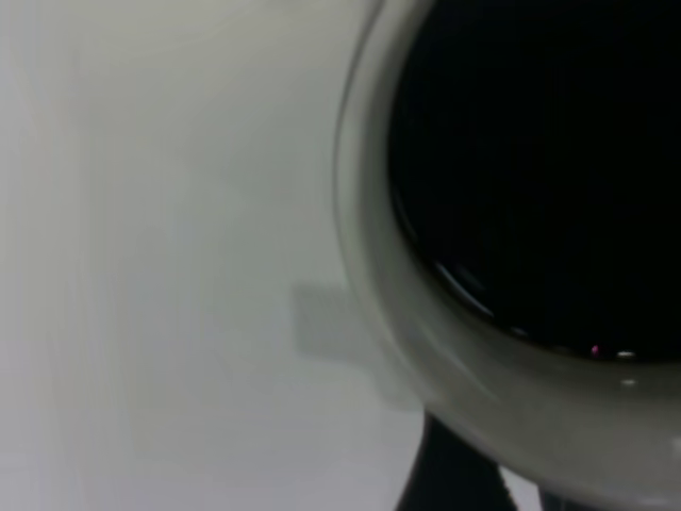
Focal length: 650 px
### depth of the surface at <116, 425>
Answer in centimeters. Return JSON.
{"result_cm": 23.2}

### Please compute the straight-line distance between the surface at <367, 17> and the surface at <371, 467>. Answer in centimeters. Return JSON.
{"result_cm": 14.0}

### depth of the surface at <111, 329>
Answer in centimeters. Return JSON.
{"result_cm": 21.7}

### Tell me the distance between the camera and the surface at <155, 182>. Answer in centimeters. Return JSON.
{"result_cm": 19.4}

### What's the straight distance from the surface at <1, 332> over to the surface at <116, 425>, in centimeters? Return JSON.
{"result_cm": 5.1}

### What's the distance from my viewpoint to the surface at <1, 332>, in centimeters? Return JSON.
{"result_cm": 22.7}

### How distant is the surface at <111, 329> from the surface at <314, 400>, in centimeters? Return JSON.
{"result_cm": 7.1}

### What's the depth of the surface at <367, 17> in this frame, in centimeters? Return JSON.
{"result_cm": 16.5}

